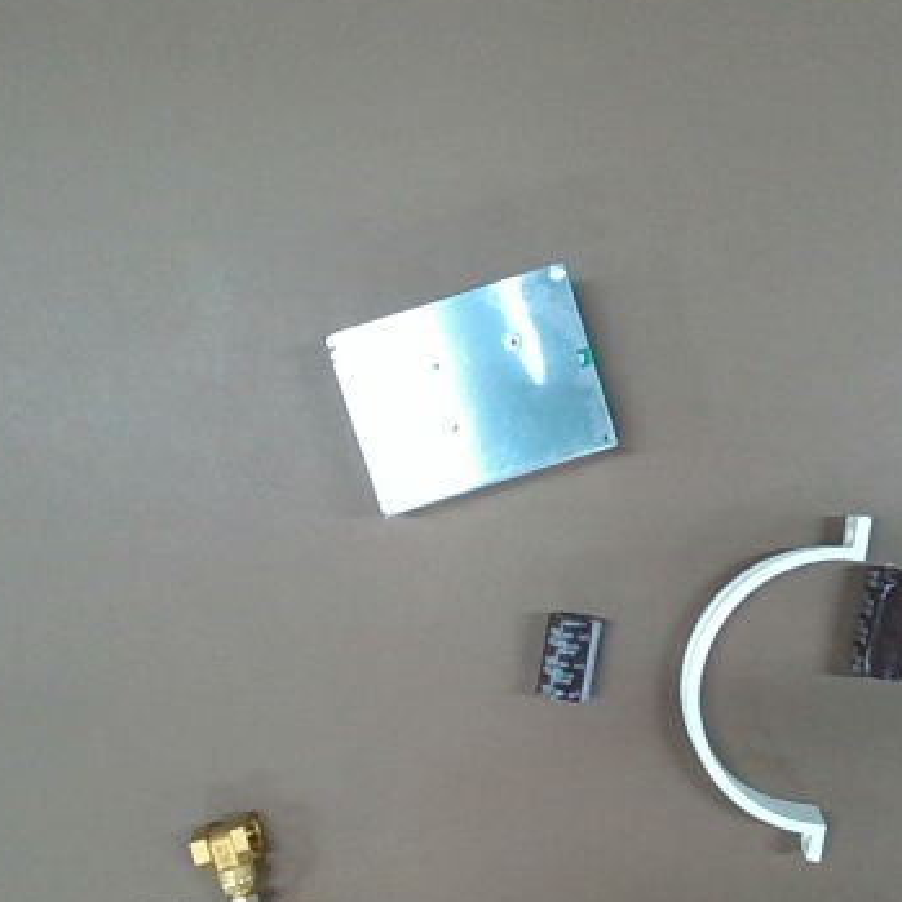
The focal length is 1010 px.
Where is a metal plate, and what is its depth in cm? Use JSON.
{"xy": [471, 388], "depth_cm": 52.4}
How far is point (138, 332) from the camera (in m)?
0.554
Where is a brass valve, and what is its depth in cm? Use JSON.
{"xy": [228, 846], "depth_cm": 57.1}
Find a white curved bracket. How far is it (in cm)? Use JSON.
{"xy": [792, 815], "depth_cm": 57.2}
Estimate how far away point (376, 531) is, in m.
0.571
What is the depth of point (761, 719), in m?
0.588
